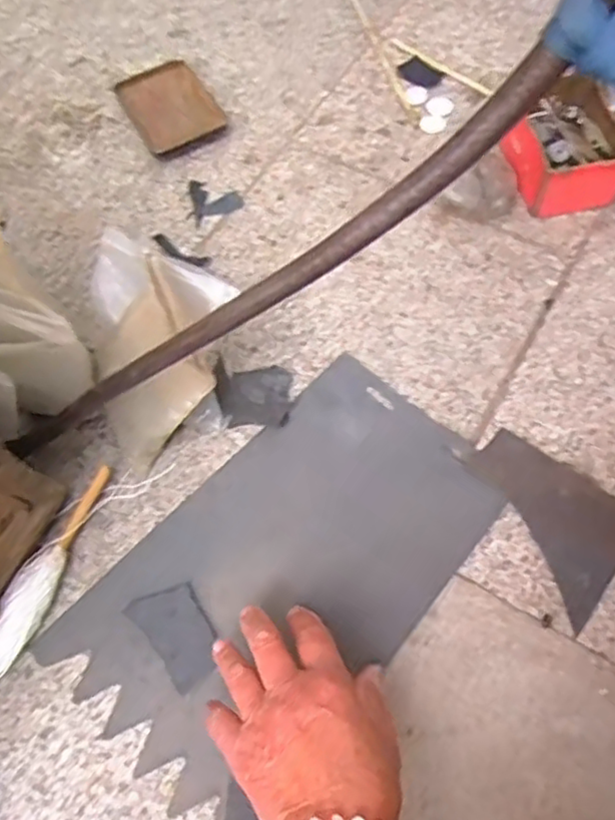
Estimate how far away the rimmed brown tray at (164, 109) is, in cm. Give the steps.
Edge pixels: (134, 127), (210, 92)
True span ≈ 8.5 cm
Apparent span = √((210 - 134)² + (127 - 92)²) = 84 px
Focal length ≈ 640 px
Depth = focal length × true span / apparent span = 640 × 8.5 / 84 = 64.8 cm
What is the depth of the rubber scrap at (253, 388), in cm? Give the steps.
Edge pixels: (214, 391), (289, 391)
True span ≈ 6.1 cm
Apparent span = 289 - 214 = 75 px
Depth = focal length × true span / apparent span = 640 × 6.1 / 75 = 52.1 cm
